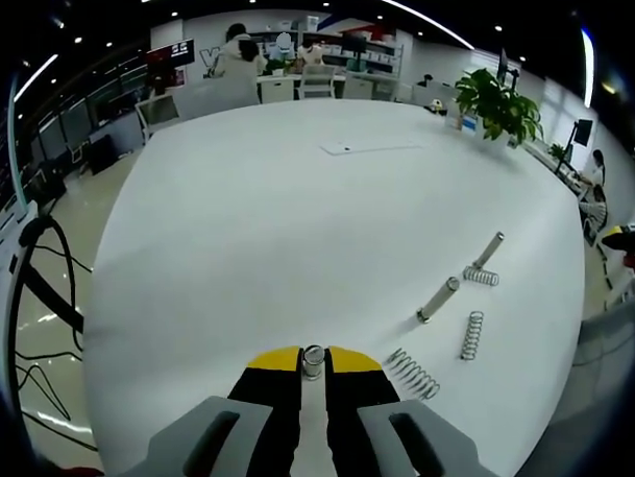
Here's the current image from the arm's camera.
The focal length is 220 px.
The z-distance from the camera to the small silver metal pin seen at (x=314, y=356) is 0.10 metres.
The distance separating the small silver metal pin seen at (x=314, y=356) and point (x=462, y=132) is roughly 1.13 metres.
Depth-wise, of point (x=414, y=179) and point (x=398, y=211), the nearer is point (x=398, y=211).
